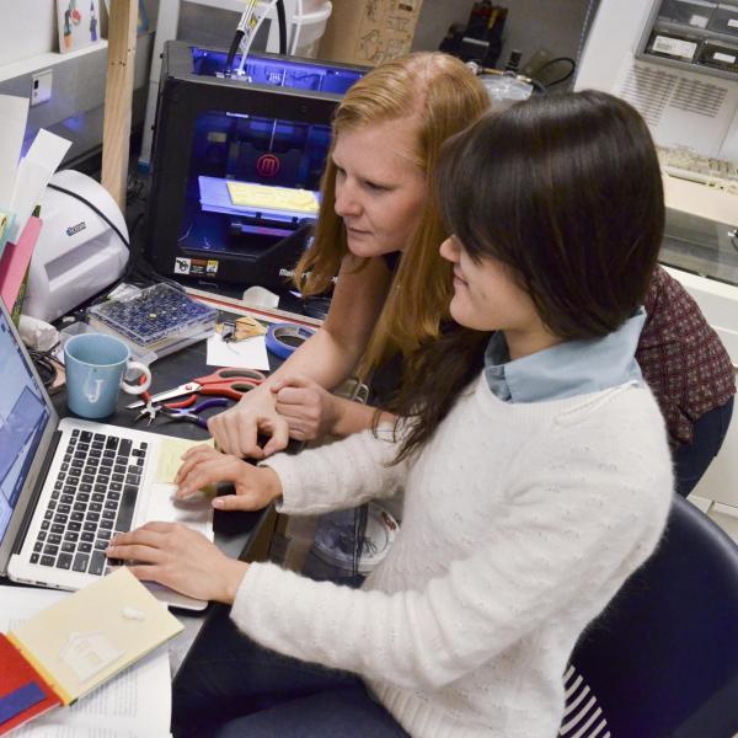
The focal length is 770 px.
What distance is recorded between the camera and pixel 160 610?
0.78m

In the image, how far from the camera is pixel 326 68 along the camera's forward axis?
1642mm

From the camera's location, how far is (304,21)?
1.97 meters

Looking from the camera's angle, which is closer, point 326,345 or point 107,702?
point 107,702

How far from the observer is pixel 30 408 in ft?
3.09

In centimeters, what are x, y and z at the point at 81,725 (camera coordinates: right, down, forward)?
(-25, 32, 68)

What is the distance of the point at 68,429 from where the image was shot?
1022 mm

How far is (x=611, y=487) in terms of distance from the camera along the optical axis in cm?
72

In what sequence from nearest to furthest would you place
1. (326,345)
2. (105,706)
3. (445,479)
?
(105,706) → (445,479) → (326,345)

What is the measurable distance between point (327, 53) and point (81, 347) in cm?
173

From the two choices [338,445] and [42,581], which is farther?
[338,445]

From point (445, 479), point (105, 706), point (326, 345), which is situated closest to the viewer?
point (105, 706)

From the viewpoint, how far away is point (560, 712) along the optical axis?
89cm

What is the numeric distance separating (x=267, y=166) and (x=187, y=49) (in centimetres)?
28

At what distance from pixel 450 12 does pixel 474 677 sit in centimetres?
241

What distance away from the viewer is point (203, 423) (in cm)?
113

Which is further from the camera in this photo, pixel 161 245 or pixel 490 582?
pixel 161 245

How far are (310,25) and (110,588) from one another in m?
1.70

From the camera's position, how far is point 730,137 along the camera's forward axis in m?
2.15

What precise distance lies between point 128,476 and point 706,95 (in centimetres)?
191

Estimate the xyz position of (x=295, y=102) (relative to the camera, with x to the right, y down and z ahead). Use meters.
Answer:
(-0.13, -0.49, 1.42)

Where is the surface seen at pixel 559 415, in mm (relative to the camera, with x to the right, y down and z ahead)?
(191, 46, 774)

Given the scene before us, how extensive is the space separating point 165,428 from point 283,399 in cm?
18
